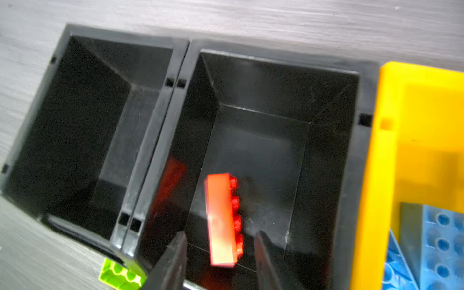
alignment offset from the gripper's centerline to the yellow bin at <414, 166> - 17 cm right, then 1 cm up
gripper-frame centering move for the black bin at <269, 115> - 5 cm right, then 4 cm up
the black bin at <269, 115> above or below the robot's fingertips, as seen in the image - above
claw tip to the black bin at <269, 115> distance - 12 cm
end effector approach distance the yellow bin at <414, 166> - 6 cm
